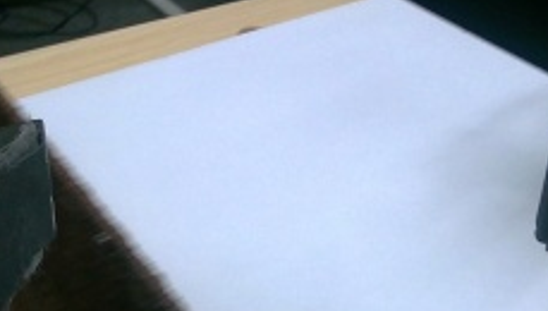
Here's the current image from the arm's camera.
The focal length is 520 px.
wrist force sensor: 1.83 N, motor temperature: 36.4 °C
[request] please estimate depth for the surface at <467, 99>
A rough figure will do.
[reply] 56 cm
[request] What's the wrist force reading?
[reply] The wrist force sensor reads 1.83 N.
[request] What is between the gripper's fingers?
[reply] No object, just open space
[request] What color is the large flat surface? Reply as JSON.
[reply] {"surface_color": "white"}
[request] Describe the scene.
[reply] A large, plain, pale surface fills most of the view, with a light wood-colored strip along its far edge. Dark gripper fingers show at the left and right edges of the photo. The image is somewhat blurry, and there are dark areas in the upper corners.
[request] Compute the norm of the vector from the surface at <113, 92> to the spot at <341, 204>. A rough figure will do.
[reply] 22 cm
